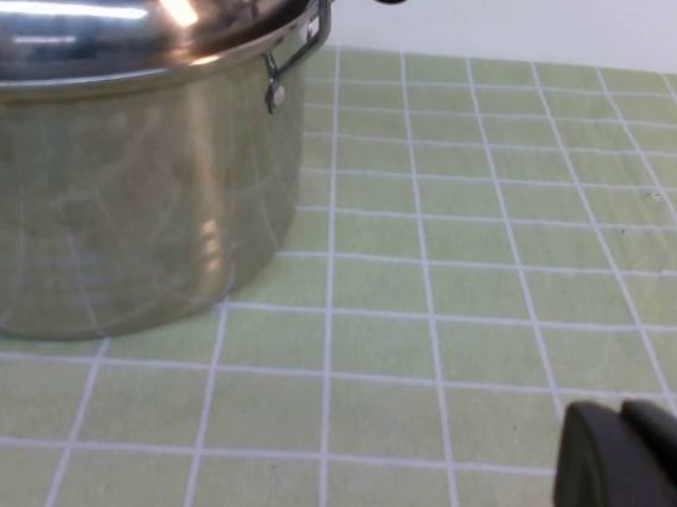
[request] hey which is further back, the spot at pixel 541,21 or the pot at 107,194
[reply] the spot at pixel 541,21
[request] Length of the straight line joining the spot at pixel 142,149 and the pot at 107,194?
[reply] 0.022 metres
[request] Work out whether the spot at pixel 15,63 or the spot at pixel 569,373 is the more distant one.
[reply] the spot at pixel 569,373
